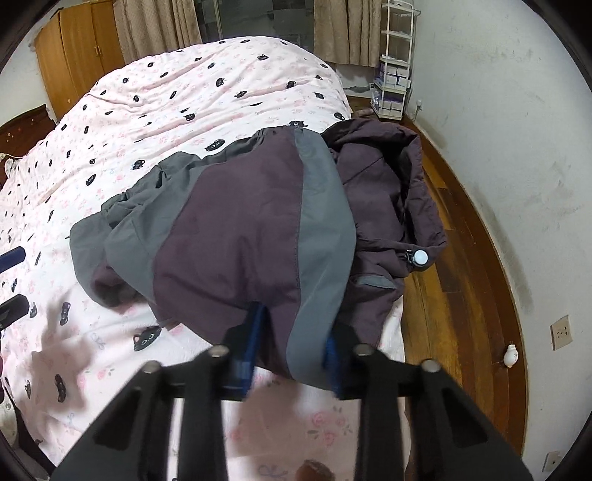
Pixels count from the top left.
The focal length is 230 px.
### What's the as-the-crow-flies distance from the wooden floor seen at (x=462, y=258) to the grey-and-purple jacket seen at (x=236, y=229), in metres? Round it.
0.96 m

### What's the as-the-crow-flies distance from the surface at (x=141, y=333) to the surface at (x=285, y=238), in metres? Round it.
0.15 m

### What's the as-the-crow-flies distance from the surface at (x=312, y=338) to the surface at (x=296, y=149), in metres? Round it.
0.13 m

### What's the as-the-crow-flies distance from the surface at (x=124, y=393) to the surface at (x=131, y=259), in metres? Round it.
0.10 m

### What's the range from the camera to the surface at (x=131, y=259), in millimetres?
125 mm

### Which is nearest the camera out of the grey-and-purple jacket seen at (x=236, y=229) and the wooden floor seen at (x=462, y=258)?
the grey-and-purple jacket

